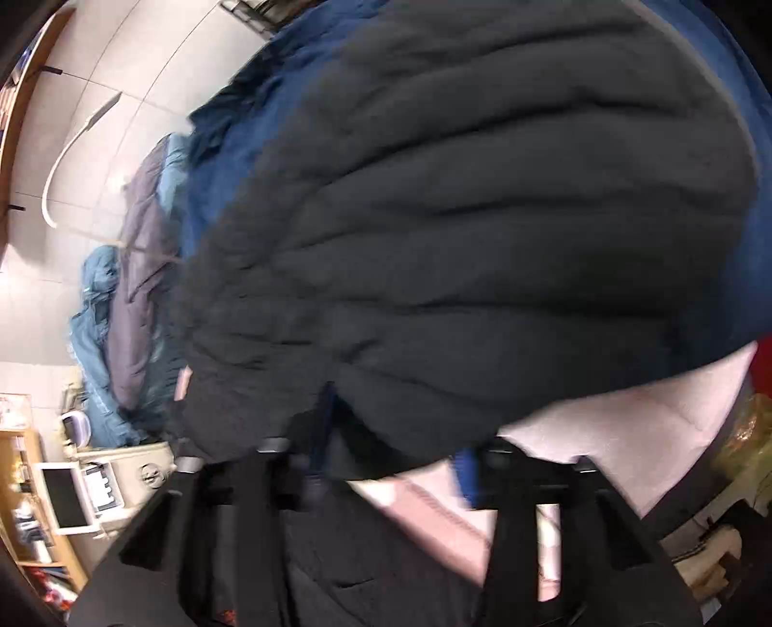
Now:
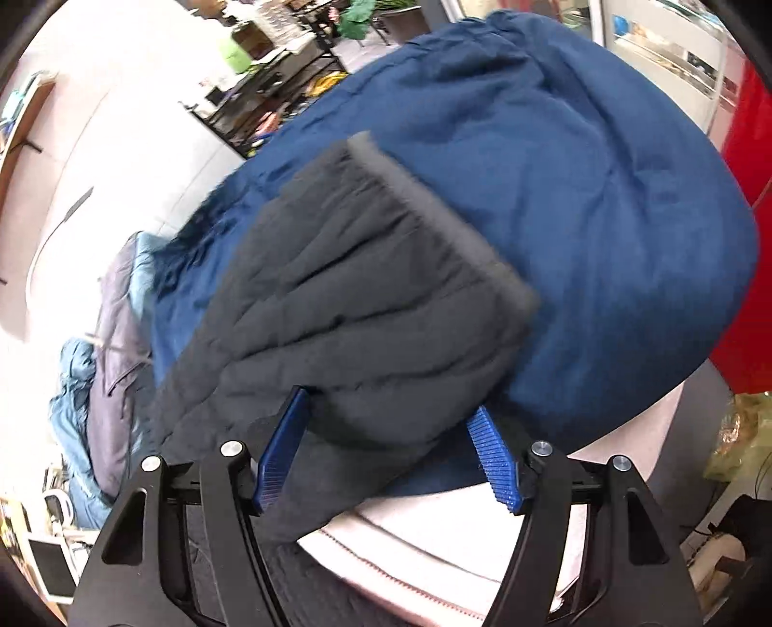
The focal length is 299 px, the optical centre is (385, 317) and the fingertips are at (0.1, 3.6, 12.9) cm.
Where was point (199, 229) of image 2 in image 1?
[262, 70]
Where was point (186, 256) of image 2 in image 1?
[238, 109]
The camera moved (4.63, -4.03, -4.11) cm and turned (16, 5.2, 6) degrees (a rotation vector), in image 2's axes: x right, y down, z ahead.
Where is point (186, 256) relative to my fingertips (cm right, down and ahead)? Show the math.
Same point in image 1: (238, 109)
Lens distortion: too large to triangulate
Estimated depth ≈ 25.6 cm
Right of the camera ≈ -20.6 cm
Down from the camera ≈ -6.3 cm
Offset = (right, down, depth) - fingertips = (-20.6, -6.3, 25.6) - (0.1, 3.6, 12.9) = (-20.7, -9.9, 12.7) cm
Between the fingers? no
